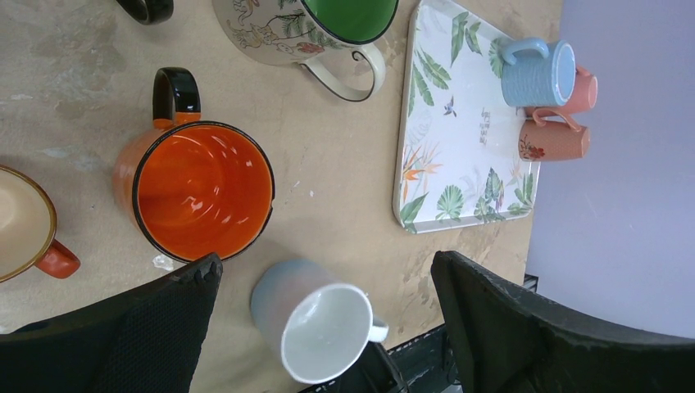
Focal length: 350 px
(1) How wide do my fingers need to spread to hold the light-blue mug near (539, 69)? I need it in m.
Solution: around 0.113 m
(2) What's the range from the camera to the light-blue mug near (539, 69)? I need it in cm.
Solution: around 54.0 cm
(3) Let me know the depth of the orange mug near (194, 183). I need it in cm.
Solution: around 28.4 cm
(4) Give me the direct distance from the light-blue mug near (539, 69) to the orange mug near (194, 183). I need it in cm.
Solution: around 52.5 cm
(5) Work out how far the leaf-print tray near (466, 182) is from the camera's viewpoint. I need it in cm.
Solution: around 56.6 cm
